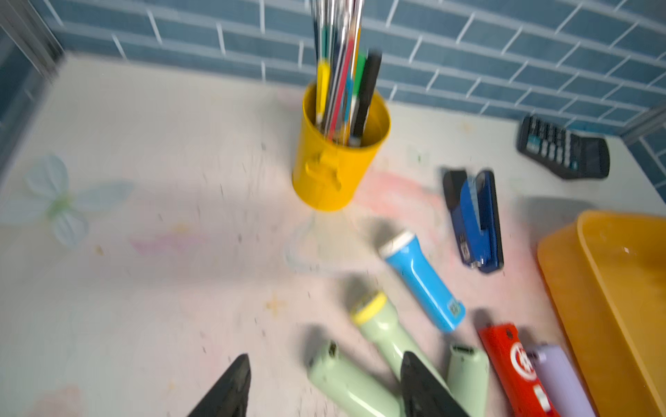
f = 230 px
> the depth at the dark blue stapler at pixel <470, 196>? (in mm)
Approximately 345 millimeters.
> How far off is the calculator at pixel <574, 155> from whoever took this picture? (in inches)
Approximately 17.7 inches.
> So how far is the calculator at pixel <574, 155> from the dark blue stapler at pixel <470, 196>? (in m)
Approximately 0.298 meters.
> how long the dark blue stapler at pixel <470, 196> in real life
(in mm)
Approximately 134 millimeters.
